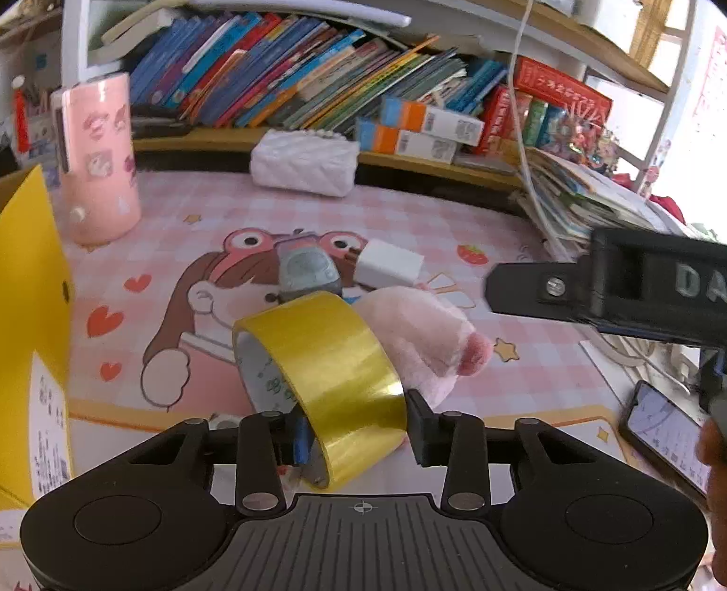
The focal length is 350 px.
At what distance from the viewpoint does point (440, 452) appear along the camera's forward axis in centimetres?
9.4

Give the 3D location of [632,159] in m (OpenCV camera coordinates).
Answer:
(0.489, -0.257, 0.466)

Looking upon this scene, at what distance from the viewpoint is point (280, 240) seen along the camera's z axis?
0.327 m

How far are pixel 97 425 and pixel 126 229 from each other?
8.60 inches

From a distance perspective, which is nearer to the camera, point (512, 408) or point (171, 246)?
point (512, 408)

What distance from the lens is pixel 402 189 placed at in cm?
49.6

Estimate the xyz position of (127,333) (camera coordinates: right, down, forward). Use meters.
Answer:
(-0.170, 0.025, 0.212)

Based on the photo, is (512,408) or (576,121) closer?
(512,408)

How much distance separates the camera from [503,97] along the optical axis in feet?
1.488

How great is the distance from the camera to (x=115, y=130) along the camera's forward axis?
0.232m

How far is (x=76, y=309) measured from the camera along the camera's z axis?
0.215m

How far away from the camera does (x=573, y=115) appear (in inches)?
17.38

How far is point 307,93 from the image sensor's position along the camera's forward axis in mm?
465

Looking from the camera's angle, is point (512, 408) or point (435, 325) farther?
point (512, 408)

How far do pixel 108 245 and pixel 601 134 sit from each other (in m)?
0.729

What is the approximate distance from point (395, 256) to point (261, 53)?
0.380 metres

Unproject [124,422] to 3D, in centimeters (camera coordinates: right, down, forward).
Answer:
(-14.2, 7.3, 16.3)

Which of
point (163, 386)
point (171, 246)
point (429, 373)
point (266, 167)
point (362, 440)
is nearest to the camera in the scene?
point (362, 440)

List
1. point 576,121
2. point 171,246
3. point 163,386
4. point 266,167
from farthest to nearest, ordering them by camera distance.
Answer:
1. point 576,121
2. point 266,167
3. point 171,246
4. point 163,386

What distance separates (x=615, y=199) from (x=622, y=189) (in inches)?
4.55

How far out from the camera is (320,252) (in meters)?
0.228

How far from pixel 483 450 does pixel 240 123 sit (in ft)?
1.790

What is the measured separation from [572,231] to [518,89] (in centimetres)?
33.2
